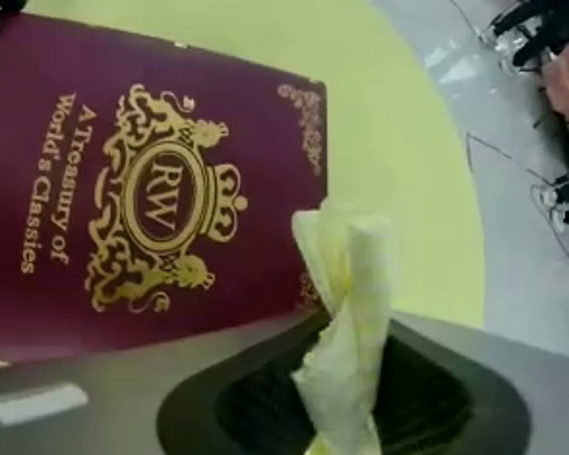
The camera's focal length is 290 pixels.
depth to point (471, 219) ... 25.4 centimeters
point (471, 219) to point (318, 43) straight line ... 22.6 centimeters
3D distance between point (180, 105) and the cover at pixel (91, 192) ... 5.5 centimeters
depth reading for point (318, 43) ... 21.0 centimeters
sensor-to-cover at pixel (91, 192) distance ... 11.3 centimeters
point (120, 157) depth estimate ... 11.8 centimeters
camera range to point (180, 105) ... 13.0 centimeters
